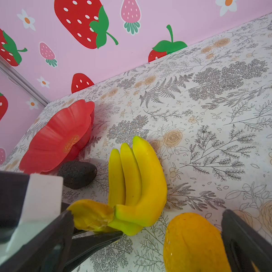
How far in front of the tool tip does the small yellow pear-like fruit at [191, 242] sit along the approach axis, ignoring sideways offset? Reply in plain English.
The small yellow pear-like fruit at [191, 242] lies ahead of the gripper tips, along the gripper axis, by 16mm.
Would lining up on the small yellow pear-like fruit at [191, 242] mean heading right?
yes
